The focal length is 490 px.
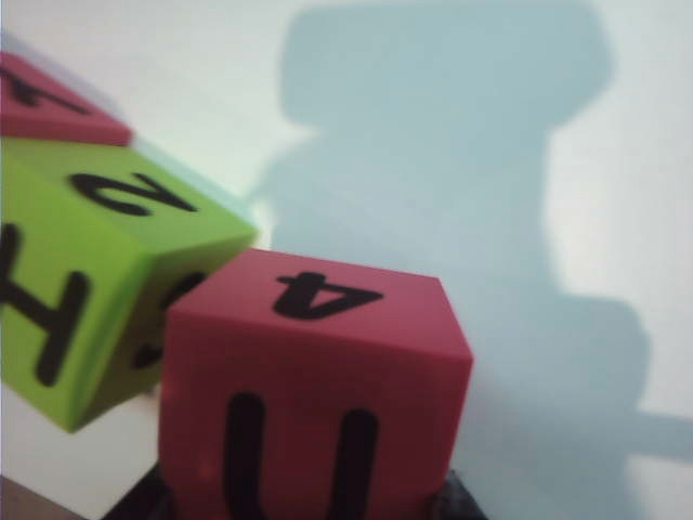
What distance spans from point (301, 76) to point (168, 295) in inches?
2.75

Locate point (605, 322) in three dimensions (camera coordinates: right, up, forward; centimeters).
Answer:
(6.5, -1.6, 12.8)

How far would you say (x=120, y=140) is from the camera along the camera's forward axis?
153 mm

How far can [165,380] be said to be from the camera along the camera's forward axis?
0.086 m

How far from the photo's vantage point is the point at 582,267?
0.127m

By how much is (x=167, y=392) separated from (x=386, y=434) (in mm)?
39

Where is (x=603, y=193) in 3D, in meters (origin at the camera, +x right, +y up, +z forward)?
(0.062, 0.016, 0.123)

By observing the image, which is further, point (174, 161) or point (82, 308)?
point (174, 161)

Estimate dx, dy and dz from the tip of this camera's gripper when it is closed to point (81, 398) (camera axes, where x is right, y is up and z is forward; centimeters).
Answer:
(-5.3, 0.5, 1.7)

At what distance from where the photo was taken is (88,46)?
154 millimetres

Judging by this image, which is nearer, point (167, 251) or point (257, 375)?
point (257, 375)

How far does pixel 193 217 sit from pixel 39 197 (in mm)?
37

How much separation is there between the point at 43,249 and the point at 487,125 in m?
0.108

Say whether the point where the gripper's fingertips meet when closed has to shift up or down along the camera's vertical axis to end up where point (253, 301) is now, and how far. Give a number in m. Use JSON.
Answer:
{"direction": "up", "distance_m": 0.029}

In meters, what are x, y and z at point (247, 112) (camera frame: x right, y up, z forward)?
(-0.031, 0.043, 0.144)

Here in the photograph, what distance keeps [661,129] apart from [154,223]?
0.402 ft

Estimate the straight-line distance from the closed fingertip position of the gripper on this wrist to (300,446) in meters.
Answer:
0.009

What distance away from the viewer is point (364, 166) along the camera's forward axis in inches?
5.41

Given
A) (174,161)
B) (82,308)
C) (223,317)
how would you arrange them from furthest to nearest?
(174,161)
(82,308)
(223,317)

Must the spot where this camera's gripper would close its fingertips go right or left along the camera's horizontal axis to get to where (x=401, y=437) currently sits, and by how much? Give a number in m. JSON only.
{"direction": "right", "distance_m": 0.017}

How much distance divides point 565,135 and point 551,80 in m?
0.014

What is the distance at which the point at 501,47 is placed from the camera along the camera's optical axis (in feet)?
0.406

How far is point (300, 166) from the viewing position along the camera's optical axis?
142 mm

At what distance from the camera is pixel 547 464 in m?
0.137

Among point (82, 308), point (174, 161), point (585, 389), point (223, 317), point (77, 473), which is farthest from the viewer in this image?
point (77, 473)

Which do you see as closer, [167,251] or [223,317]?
[223,317]

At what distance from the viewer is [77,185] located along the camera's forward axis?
112mm
